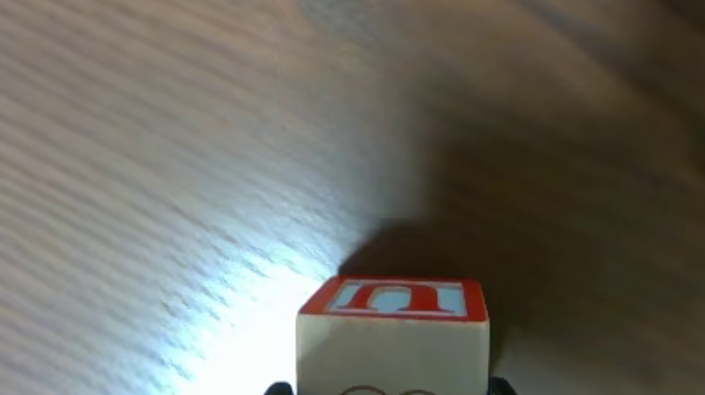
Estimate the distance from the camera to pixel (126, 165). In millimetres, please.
Maybe 123 millimeters.
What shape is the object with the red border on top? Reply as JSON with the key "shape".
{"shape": "cube"}
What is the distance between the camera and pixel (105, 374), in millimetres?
Its depth is about 129 millimeters.
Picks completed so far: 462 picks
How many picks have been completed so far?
462 picks
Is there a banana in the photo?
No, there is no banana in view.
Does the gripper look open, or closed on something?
Closed on a block
